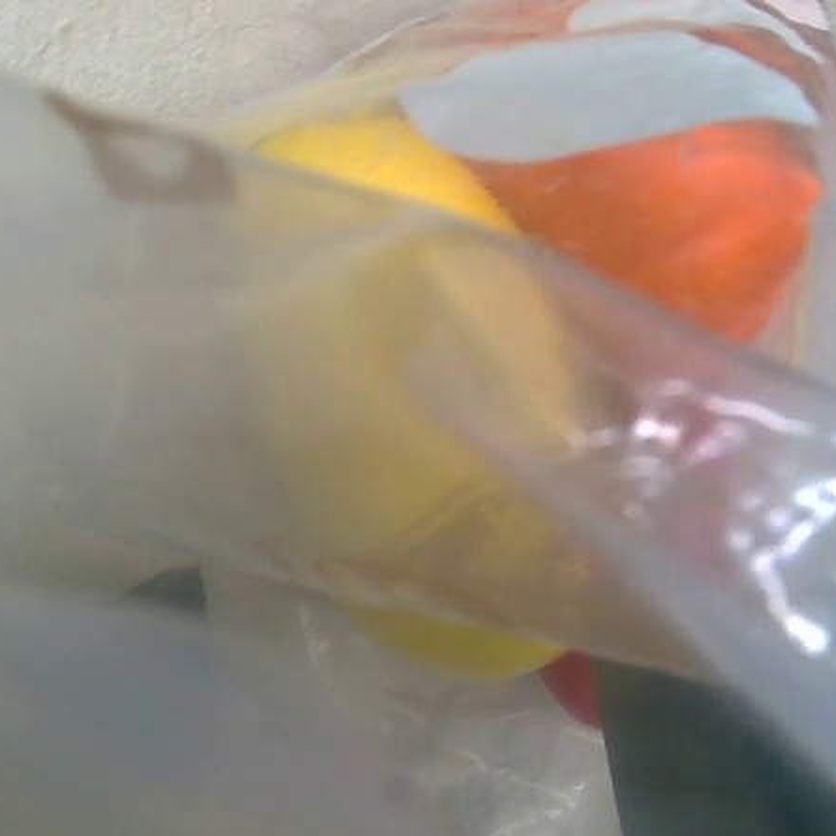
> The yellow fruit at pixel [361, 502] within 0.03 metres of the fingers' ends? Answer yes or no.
Yes
